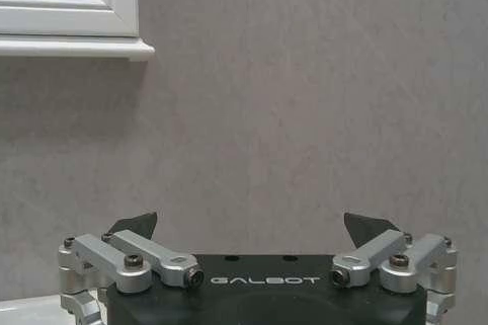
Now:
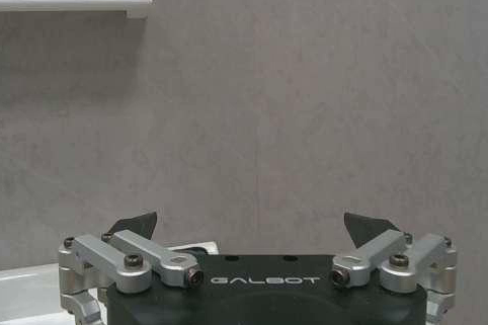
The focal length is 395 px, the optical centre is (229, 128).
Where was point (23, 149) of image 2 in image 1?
[23, 183]
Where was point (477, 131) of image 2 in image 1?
[458, 174]
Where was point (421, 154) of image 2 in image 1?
[405, 195]
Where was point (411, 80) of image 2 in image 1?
[396, 125]
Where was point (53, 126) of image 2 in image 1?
[53, 161]
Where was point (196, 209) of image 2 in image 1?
[187, 244]
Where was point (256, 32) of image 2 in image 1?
[250, 78]
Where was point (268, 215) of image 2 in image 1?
[257, 251]
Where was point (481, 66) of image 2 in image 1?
[462, 113]
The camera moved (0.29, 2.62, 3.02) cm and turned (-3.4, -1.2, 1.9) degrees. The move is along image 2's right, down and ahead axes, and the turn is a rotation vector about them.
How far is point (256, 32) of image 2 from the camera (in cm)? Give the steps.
Match in image 1: (250, 78)
Lens distortion: small
With the camera's turn undone = (250, 78) rotated by (3.4, 1.2, -1.9) degrees = (256, 53)
Shift in y = 53 − 32 = 21 px
Pixels from centre = 53 − 128 = -75 px
Depth = (focal length × move down − pixels from centre × move ahead) ÷ shift = (395 × 2.62 − (-75) × 3.02) ÷ 21 = (1034.9 − (-226.5)) ÷ 21 = 1261.4 ÷ 21 = 60.1 cm
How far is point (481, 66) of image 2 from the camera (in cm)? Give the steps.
Match in image 1: (462, 113)
Lens distortion: too large to triangulate
Estimated depth ≈ 71.8 cm
